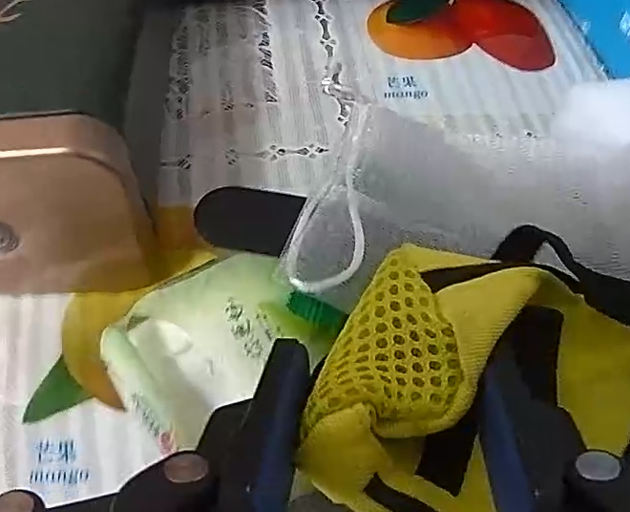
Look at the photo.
**What depth does the camera see the surface at <168, 110> at? (in centimeters)**
about 19.7 cm

**Compute the depth of the surface at <298, 428> in camera coordinates. (in centimeters)**
about 10.0 cm

**I'd like the distance from the camera to the surface at <595, 315>. (in centimeters)**
about 11.6 cm

**Which is closer to the camera if you compare the surface at <178, 202> and the surface at <117, 196>?**
the surface at <117, 196>

